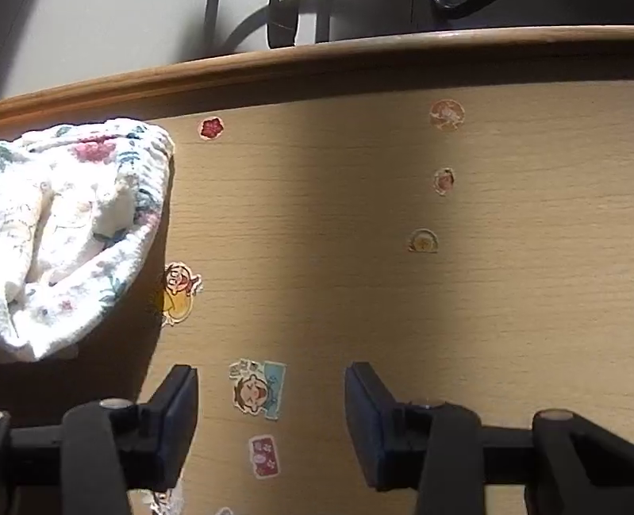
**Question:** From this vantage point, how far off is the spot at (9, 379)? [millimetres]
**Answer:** 318

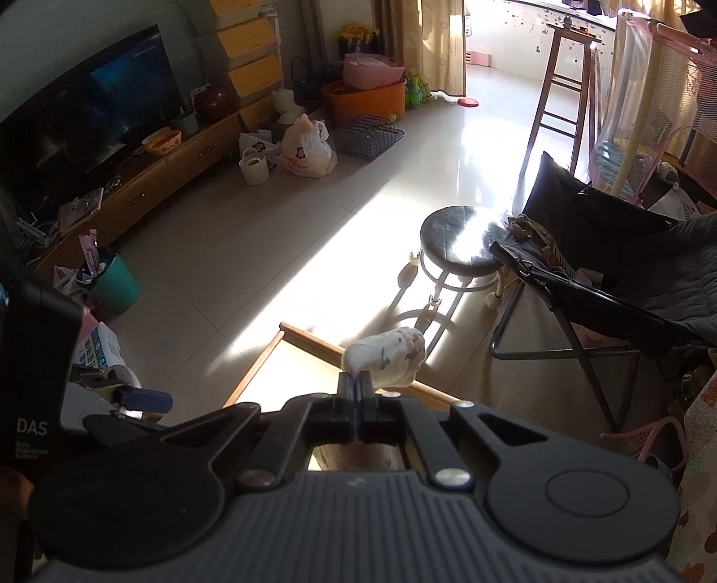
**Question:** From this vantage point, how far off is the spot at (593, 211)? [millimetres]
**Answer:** 820

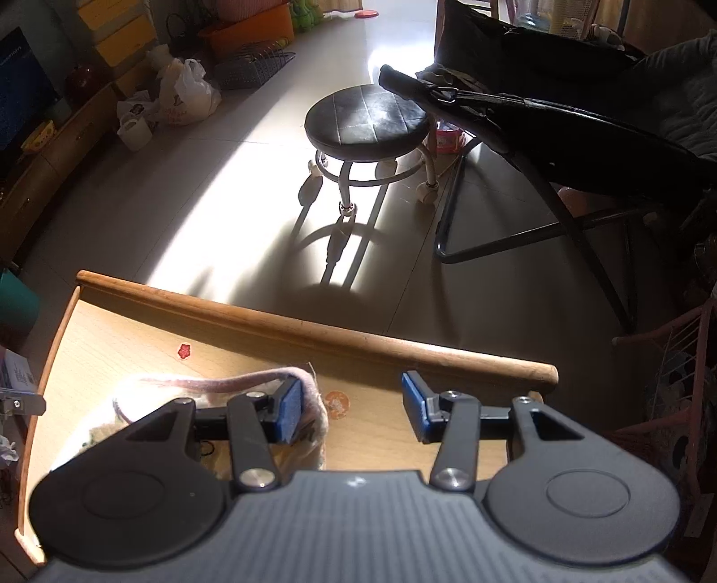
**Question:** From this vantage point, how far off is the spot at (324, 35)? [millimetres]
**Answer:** 1665

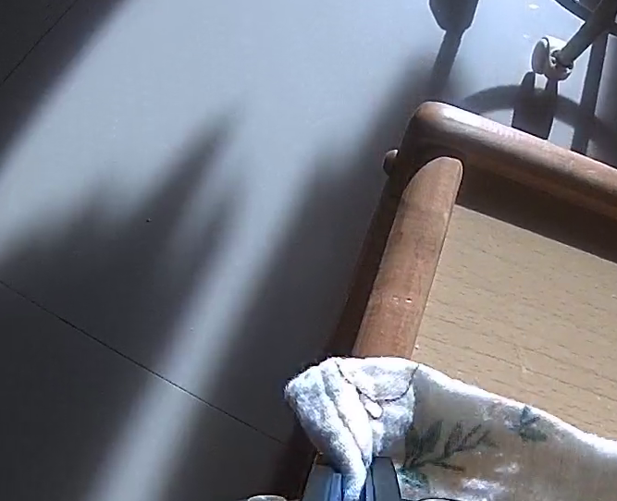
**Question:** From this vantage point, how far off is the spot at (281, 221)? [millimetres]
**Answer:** 755

